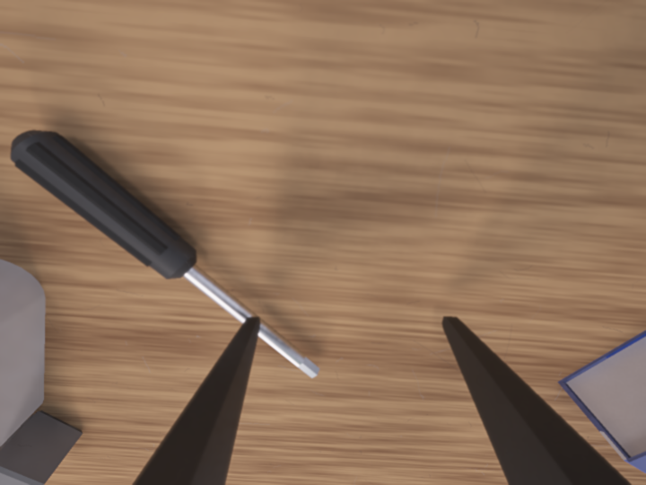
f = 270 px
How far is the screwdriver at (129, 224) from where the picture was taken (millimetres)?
81mm
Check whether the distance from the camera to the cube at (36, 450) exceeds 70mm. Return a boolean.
true
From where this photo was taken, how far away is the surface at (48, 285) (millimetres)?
108mm
